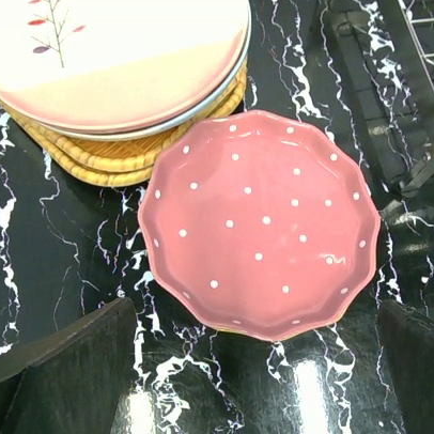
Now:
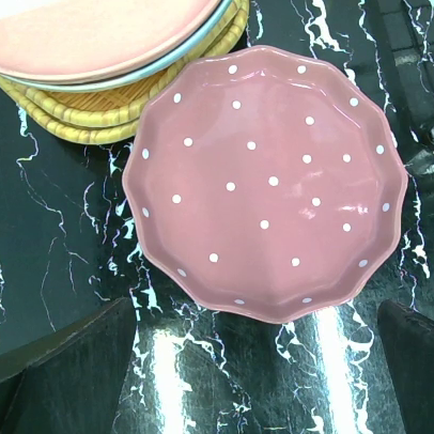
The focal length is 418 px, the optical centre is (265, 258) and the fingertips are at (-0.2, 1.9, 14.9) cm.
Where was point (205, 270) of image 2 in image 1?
[206, 294]
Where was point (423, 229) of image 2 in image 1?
[395, 265]
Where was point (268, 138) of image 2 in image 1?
[262, 184]
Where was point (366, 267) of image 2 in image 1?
[346, 294]
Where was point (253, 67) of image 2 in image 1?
[250, 127]
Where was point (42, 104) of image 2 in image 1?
[69, 151]
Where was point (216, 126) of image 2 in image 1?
[218, 174]
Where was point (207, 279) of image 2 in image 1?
[209, 302]
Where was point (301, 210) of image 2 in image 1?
[290, 245]
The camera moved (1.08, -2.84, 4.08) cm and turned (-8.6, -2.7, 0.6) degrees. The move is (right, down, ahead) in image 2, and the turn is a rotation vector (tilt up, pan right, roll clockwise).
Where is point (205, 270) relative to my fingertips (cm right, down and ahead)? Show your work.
Match in image 1: (206, 294)
Lens distortion: small
Without the rotation = (206, 294) rotated by (8.6, 2.7, -0.6) degrees = (226, 232)
Disparity in y = 232 - 270 = -38 px
Pixels from centre = 232 - 258 = -26 px
Depth = (focal length * move down - pixels from centre * move ahead) / disparity = (418 * (-2.84) - (-26) * 4.08) / (-38) = (-1187.12 - (-106.08)) / (-38) = -1081.04 / (-38) = 28.4 cm
Right of the camera = (x - centre x) * depth / focal length = (205 - 265) * 28.4 / 418 = -4.1 cm
Down from the camera = (y - centre y) * depth / focal length = (270 - 258) * 28.4 / 418 = 0.8 cm
From the fingertips = (right, down, depth) - fingertips = (-4.1, 0.8, 28.4) - (-0.2, 1.9, 14.9) = (-3.9, -1.1, 13.5) cm
Between the fingers? no
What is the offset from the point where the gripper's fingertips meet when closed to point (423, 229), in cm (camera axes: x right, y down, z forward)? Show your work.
Match in image 1: (395, 265)
Lens distortion: small
Without the rotation = (395, 265) rotated by (8.6, 2.7, -0.6) degrees = (418, 200)
Disparity in y = 200 - 229 = -29 px
Pixels from centre = 200 - 258 = -58 px
Depth = (focal length * move down - pixels from centre * move ahead) / disparity = (418 * (-2.84) - (-58) * 4.08) / (-29) = (-1187.12 - (-236.64)) / (-29) = -950.48 / (-29) = 32.8 cm
Right of the camera = (x - centre x) * depth / focal length = (423 - 265) * 32.8 / 418 = 12.4 cm
Down from the camera = (y - centre y) * depth / focal length = (229 - 258) * 32.8 / 418 = -2.3 cm
From the fingertips = (right, down, depth) - fingertips = (12.4, -2.3, 32.8) - (-0.2, 1.9, 14.9) = (12.6, -4.2, 17.9) cm
Between the fingers? no
